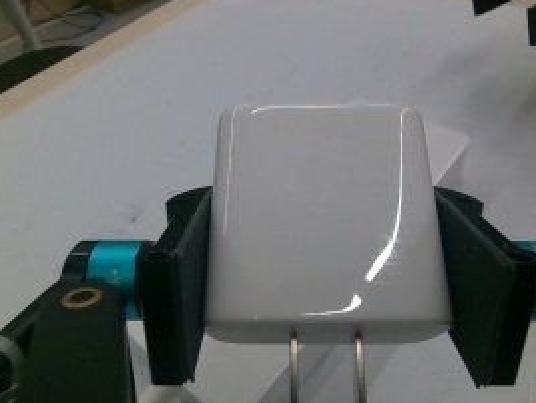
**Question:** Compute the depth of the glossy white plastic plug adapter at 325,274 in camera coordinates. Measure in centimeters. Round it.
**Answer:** ~9 centimetres

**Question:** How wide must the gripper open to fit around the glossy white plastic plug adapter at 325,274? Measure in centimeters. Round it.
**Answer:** ~5 centimetres

